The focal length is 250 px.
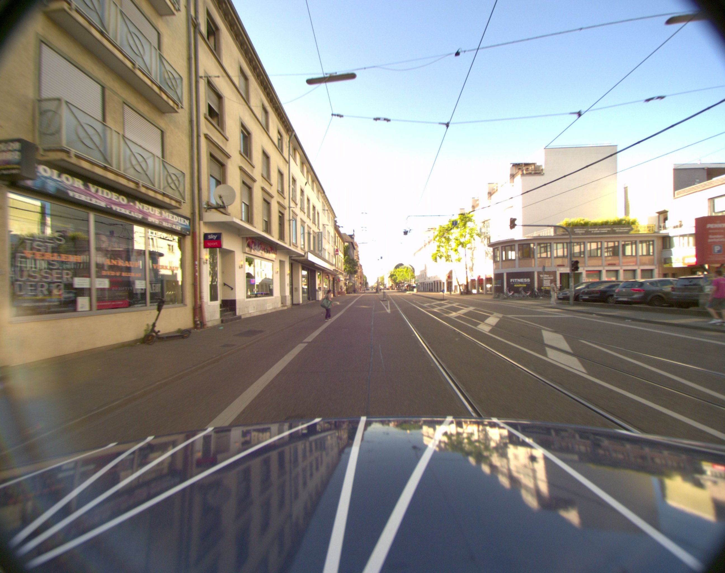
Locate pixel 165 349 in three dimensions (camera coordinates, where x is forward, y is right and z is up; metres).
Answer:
(6.67, -5.21, -1.58)

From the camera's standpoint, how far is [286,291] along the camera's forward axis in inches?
713

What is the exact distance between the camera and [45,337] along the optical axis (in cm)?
478

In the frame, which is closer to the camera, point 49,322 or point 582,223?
point 49,322

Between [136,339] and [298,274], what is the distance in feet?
50.1

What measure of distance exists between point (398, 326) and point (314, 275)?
1832cm

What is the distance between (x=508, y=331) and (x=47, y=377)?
12325 mm

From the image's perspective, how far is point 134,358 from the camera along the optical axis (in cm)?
584

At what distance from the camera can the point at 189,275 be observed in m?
8.58

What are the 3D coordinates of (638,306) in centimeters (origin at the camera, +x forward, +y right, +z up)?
(1382, 1491, -94)

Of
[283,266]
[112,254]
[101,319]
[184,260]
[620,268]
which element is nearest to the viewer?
[101,319]

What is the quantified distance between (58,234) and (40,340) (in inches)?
87.7

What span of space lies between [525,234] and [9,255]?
40043 millimetres

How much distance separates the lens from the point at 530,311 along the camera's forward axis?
17301mm

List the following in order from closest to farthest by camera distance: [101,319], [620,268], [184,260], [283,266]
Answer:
[101,319], [184,260], [283,266], [620,268]

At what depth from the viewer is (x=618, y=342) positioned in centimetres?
773

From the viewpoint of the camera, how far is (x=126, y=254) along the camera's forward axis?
22.5 feet

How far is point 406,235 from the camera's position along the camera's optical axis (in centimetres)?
1894

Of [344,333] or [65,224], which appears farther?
[344,333]

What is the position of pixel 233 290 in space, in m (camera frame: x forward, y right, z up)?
(11.37, -5.82, -0.04)

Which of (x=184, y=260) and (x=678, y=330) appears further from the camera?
(x=678, y=330)

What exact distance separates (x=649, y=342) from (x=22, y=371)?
49.3 ft

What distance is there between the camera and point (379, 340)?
8377 millimetres
